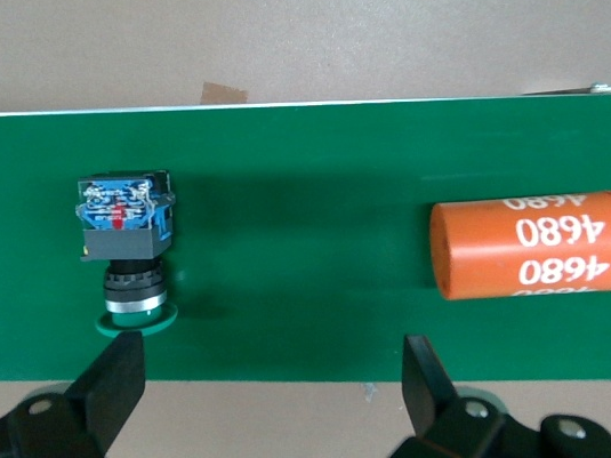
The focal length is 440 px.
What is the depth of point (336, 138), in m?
0.215
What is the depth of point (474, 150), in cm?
21.3
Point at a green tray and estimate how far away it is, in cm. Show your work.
Pixel: (299, 274)
Edges: (302, 107), (304, 379)
Size in the image = √((304 − 302)² + (379 − 107)²) = 272 px
Real size ≈ 14.3 cm
Distance = focal length × real size ÷ size in the image = 440 × 14.3 ÷ 272 = 23.1 cm
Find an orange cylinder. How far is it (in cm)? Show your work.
Pixel: (576, 241)
Edges: (535, 197), (541, 294)
Size in the image = √((541 − 535)² + (294 − 197)²) = 97 px
Real size ≈ 4.3 cm
Distance = focal length × real size ÷ size in the image = 440 × 4.3 ÷ 97 = 19.5 cm
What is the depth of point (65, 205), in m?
0.227
